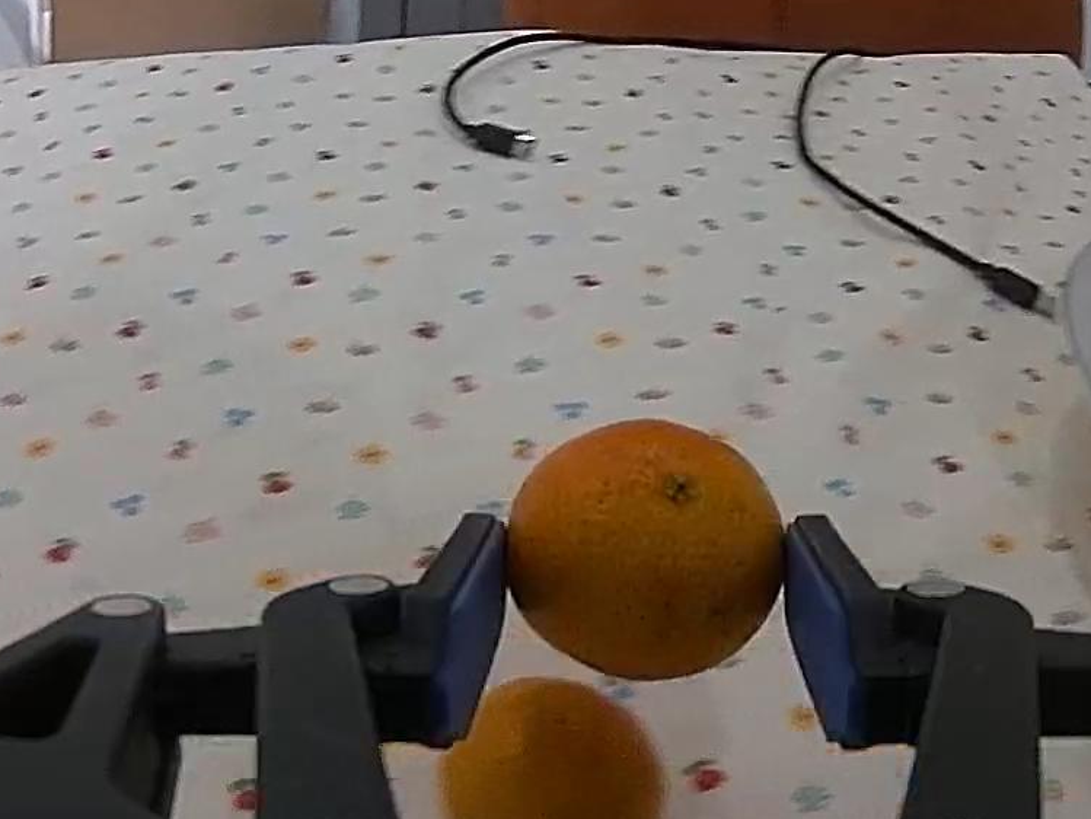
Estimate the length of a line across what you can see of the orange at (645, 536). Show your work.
True size ≈ 3.5 cm
Edge pixels: (645, 420), (645, 678)
Apparent size = 678 − 420 = 258 px
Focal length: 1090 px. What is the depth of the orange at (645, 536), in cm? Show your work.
Depth = focal length × true size / apparent size = 1090 × 3.5 / 258 = 14.8 cm
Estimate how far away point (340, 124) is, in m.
0.423
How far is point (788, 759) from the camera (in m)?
0.205
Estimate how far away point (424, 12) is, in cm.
168.0
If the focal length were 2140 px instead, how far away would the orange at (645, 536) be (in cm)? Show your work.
Depth = focal length × true size / apparent size = 2140 × 3.5 / 258 = 29.0 cm
